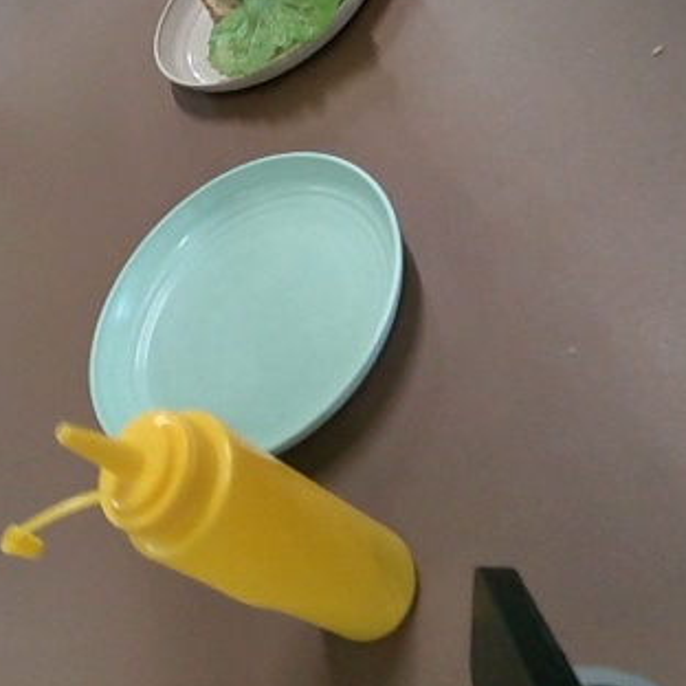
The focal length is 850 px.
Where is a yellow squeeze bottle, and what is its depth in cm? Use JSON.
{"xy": [209, 506], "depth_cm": 25.5}
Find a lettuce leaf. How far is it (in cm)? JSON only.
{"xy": [289, 7], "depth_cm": 56.5}
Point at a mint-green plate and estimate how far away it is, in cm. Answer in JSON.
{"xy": [249, 313], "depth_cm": 47.5}
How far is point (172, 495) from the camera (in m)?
0.246
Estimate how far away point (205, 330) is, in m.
0.485
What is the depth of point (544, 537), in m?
0.333
